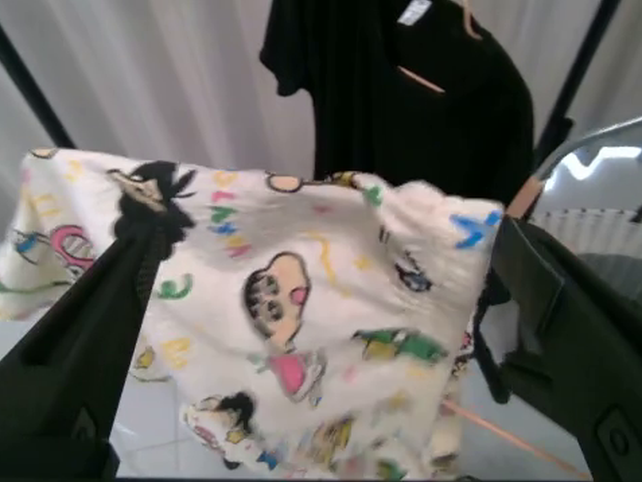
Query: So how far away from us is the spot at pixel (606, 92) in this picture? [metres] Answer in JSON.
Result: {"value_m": 1.535}
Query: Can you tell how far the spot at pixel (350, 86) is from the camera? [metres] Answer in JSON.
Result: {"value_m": 0.631}
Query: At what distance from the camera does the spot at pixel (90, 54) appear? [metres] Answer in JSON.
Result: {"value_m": 0.990}
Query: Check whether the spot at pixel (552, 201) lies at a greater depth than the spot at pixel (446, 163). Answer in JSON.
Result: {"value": true}
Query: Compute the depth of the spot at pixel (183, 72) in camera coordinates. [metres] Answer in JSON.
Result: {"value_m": 1.089}
